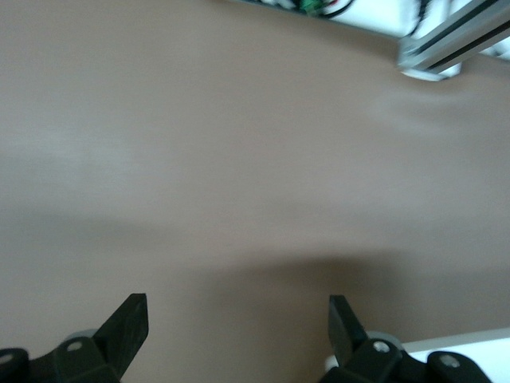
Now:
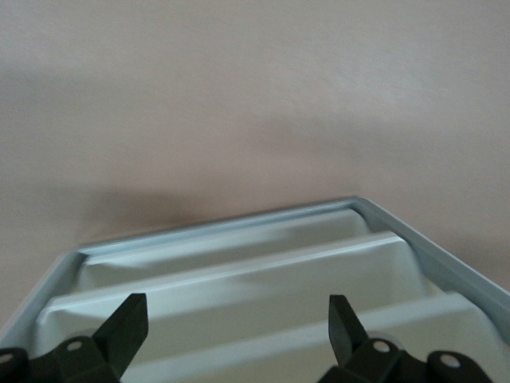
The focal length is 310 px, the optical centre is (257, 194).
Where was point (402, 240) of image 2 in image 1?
out of view
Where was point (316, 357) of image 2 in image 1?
out of view
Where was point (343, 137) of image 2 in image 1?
[456, 328]
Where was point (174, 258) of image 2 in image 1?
out of view
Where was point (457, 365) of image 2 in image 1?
on the gripper
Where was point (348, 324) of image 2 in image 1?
on the gripper
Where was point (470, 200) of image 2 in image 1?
out of view
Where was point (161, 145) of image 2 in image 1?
hidden
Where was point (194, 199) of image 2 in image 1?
hidden
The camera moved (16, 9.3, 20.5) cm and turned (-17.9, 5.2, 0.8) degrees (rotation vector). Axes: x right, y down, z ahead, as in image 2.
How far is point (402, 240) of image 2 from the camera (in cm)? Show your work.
Match in image 1: out of view, so can't triangulate
Estimated depth ≈ 22.4 cm
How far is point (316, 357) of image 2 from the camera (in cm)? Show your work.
Match in image 1: out of view, so can't triangulate
Estimated depth ≈ 15.8 cm
